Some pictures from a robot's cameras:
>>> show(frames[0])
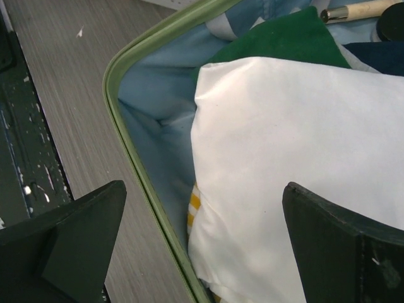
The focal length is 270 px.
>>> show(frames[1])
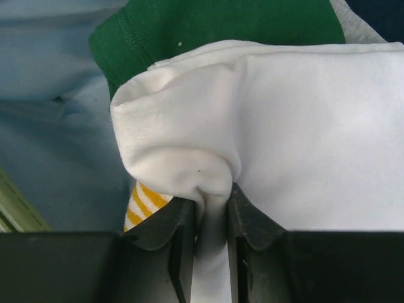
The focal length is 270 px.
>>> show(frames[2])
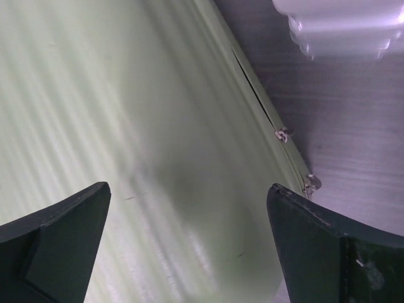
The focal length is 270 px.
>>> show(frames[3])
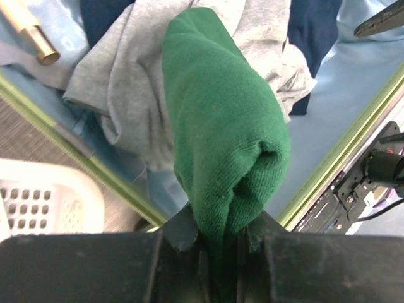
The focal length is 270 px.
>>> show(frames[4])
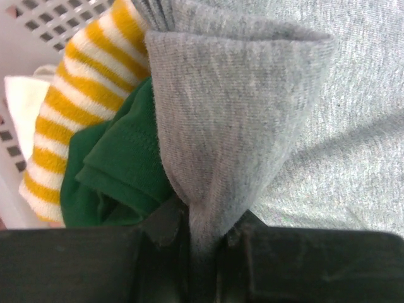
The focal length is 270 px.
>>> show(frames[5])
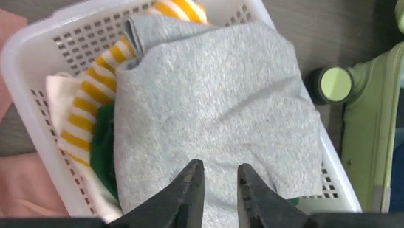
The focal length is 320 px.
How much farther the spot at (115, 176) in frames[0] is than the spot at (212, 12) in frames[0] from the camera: 9.6cm.
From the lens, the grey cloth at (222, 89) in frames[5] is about 29.6cm away.
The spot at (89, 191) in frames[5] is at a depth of 30.5cm.
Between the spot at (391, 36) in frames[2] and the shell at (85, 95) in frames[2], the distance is 31.3cm.
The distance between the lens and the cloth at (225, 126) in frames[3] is 7.7cm.
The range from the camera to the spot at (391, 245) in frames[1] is 3.1cm.
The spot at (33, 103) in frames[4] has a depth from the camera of 16.5cm.
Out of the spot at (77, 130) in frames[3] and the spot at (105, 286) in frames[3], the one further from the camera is the spot at (77, 130) in frames[3].
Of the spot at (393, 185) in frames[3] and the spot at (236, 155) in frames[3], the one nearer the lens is the spot at (236, 155) in frames[3].
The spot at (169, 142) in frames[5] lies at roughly 26.6cm from the camera.
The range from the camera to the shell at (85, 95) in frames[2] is 18.5cm.
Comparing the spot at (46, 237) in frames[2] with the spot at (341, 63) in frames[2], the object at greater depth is the spot at (341, 63) in frames[2].
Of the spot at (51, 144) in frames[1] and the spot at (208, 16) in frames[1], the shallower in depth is the spot at (208, 16) in frames[1].
